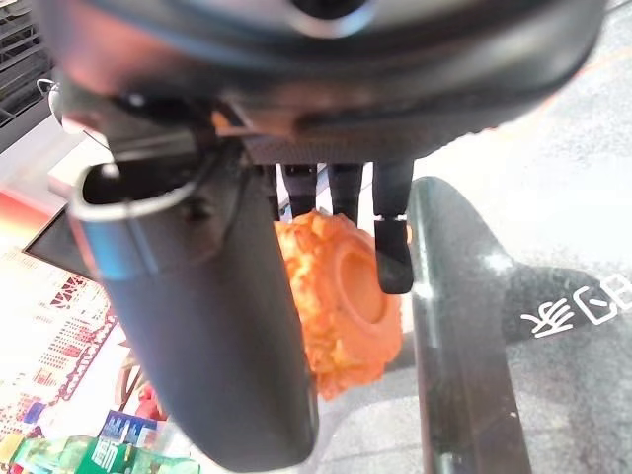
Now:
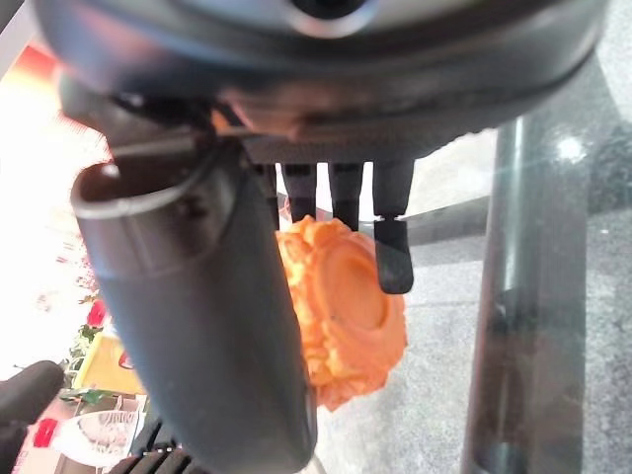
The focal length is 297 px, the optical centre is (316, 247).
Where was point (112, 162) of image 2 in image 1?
on the gripper
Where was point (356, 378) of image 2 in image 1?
moved
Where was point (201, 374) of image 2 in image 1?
on the gripper
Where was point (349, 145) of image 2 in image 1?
on the gripper
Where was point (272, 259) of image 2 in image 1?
on the gripper
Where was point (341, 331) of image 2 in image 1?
moved
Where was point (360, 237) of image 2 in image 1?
moved
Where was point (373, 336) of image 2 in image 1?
moved
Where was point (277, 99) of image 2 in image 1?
on the gripper
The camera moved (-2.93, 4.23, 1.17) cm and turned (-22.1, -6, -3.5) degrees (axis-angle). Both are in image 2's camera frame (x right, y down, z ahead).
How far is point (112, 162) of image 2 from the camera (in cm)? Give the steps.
In image 1: it moves with the camera, so can't triangulate
Depth by eye ≈ 4.5 cm
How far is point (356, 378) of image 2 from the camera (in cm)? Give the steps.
In image 1: it moved, so can't triangulate
Depth by eye ≈ 11.0 cm
